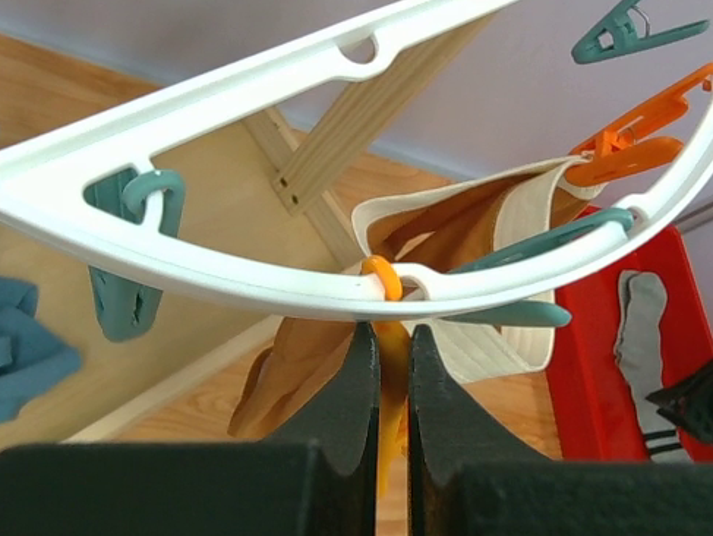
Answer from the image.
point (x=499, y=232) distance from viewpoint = 23.5 cm
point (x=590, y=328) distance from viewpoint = 79.8 cm
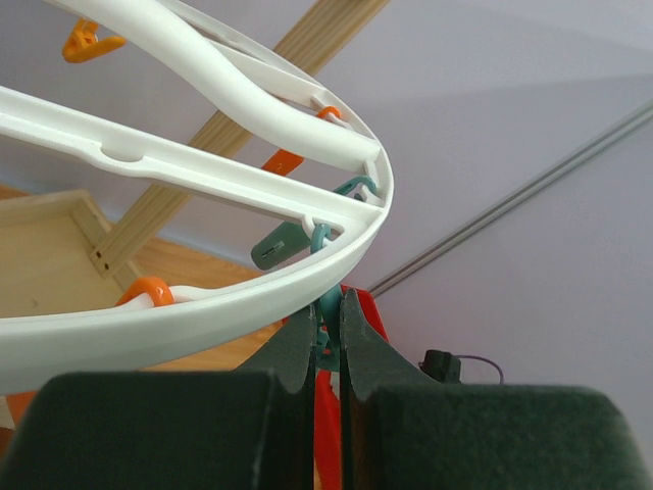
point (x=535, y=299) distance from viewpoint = 87.6 cm
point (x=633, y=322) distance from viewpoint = 74.7 cm
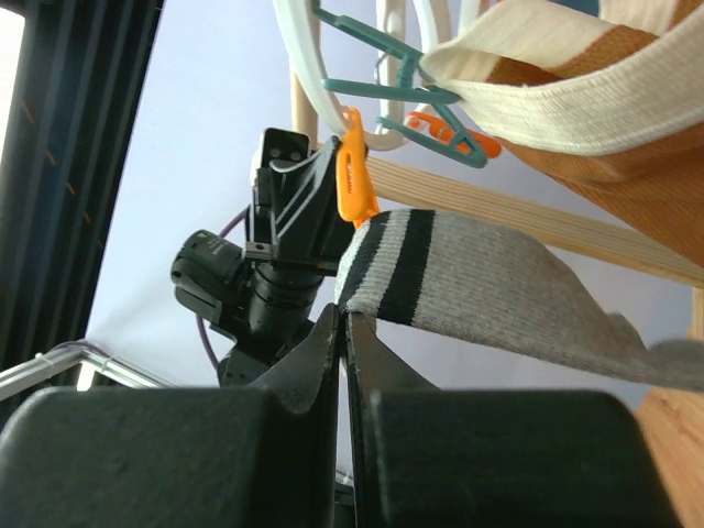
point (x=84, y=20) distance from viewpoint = 169.8 cm
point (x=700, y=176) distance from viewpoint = 11.6 cm
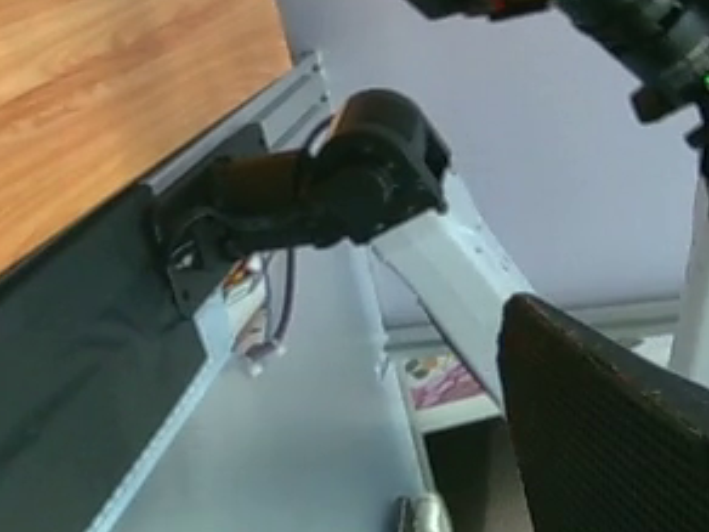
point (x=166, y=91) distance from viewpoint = 58.1 cm
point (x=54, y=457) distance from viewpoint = 42.2 cm
